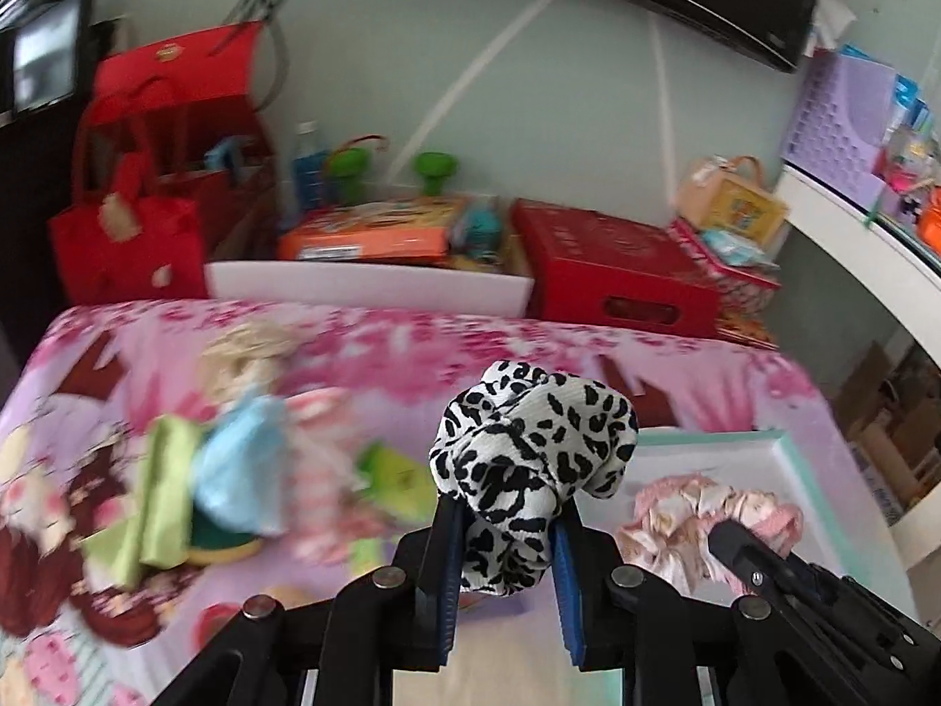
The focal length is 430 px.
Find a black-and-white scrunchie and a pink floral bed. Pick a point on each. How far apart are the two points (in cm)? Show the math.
Black-and-white scrunchie: at (535, 450), depth ≈ 10.3 cm
Pink floral bed: at (433, 336), depth ≈ 44.8 cm
Difference across the image ≈ 10.8 cm
Depth difference = 44.8 - 10.3 = 34.5 cm
Distance = sqrt(difference across the image^2 + depth difference^2) = sqrt(10.8^2 + 34.5^2) = 36.2 cm
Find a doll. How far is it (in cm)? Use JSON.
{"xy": [239, 439], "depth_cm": 21.4}
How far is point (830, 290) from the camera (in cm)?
102.6
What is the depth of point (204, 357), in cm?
30.9
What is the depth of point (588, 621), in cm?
6.8
